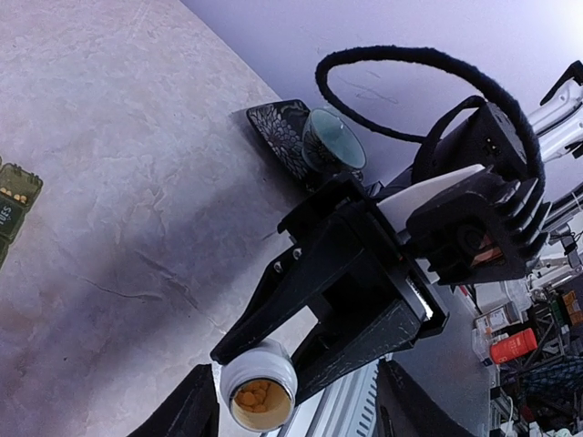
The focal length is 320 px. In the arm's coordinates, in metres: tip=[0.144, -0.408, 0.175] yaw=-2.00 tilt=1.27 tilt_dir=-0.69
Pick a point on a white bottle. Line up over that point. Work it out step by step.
White bottle: pixel (264, 366)
Going straight down, the gripper lands at: (284, 381)
Offset right in the picture: about -0.005 m
Offset up in the picture: about 0.006 m
Picture right, in the arm's axes = (cos(yaw), sin(yaw)) = (cos(-2.00), sin(-2.00)) = (-0.416, -0.909)
Picture up, in the arm's axes = (-sin(yaw), cos(yaw)) = (0.909, -0.416)
Move = offset right * picture right + offset up * picture up = -0.005 * (-0.416, -0.909) + 0.006 * (0.909, -0.416) = (0.008, 0.002) m
New position = tip + move = (0.144, -0.408) + (0.008, 0.002) = (0.152, -0.406) m
Distance to move = sqrt(0.008^2 + 0.002^2) = 0.008 m
Lined up to begin with (within 0.02 m)? 0.008 < 0.02, so yes
